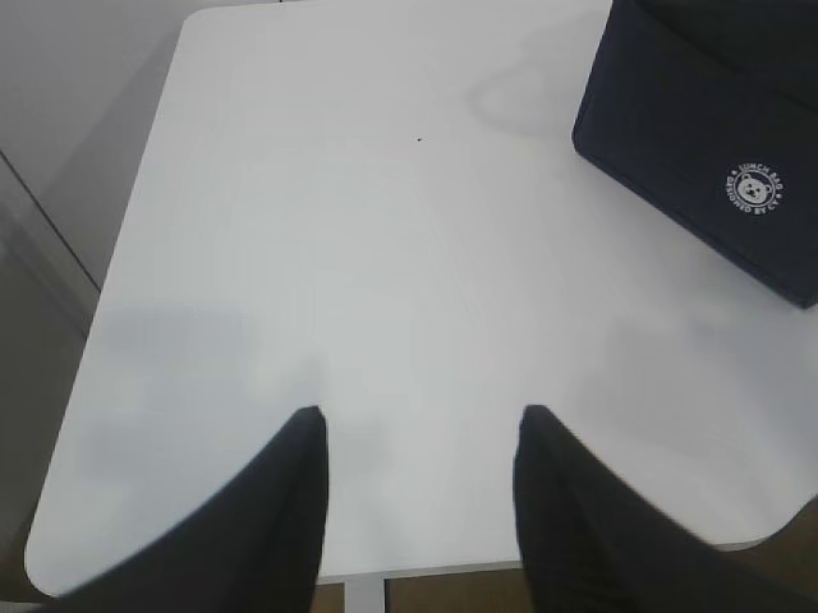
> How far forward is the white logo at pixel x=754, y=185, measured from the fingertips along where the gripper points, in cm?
~25.1 centimetres
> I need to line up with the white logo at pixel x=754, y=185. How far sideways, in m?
Right: 0.189 metres
